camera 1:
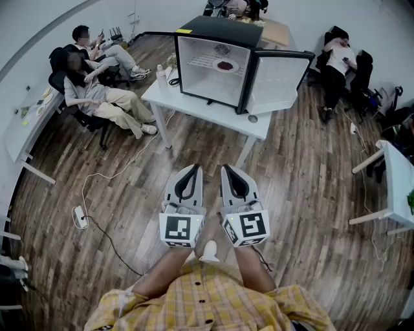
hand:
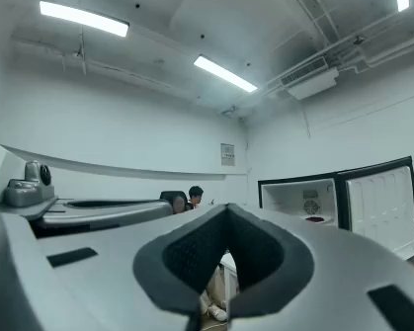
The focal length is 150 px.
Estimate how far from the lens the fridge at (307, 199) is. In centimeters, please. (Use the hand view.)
around 73 cm
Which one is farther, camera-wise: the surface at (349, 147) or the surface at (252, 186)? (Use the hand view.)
the surface at (252, 186)
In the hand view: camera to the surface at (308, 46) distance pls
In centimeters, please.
around 173 cm
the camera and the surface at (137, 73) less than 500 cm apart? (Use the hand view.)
yes
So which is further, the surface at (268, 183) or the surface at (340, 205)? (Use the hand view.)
the surface at (268, 183)
